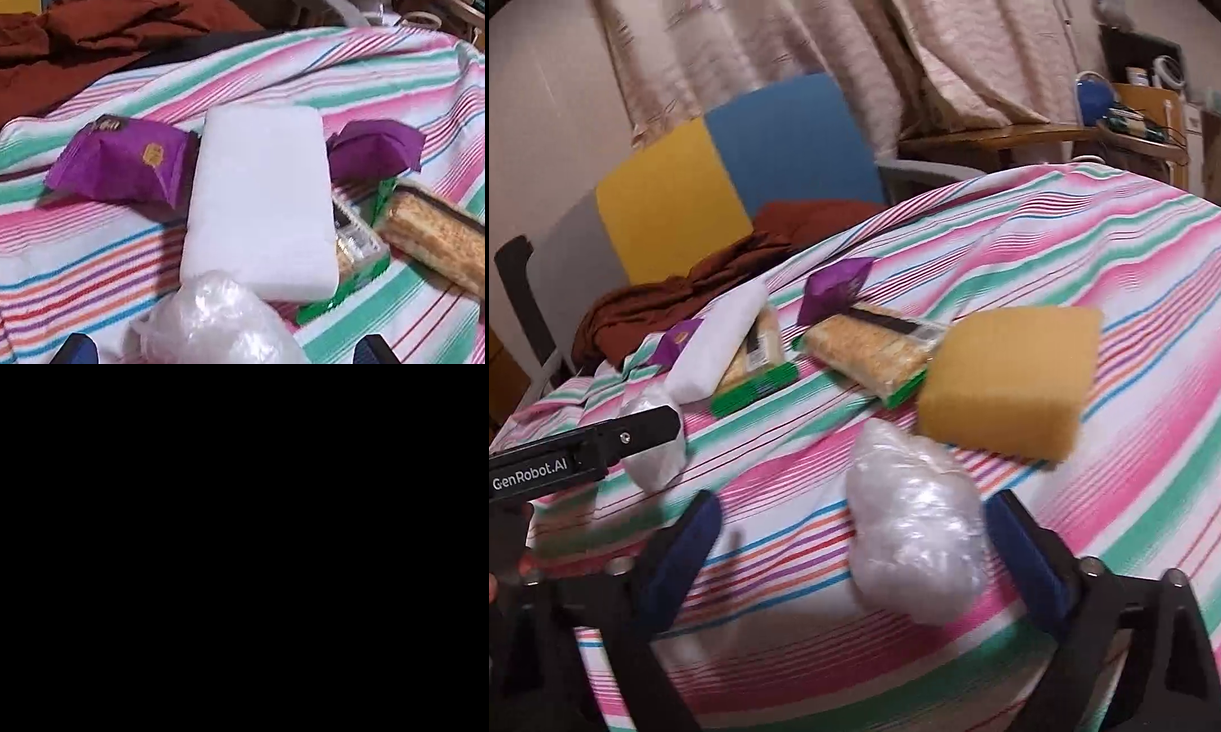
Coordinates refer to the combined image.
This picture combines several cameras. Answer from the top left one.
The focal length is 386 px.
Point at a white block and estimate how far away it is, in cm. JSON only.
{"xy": [261, 201], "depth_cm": 15.0}
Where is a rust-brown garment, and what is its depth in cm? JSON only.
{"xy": [1, 69], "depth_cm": 21.0}
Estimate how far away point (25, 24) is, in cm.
22.5
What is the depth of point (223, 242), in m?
0.139
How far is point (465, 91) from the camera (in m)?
0.324
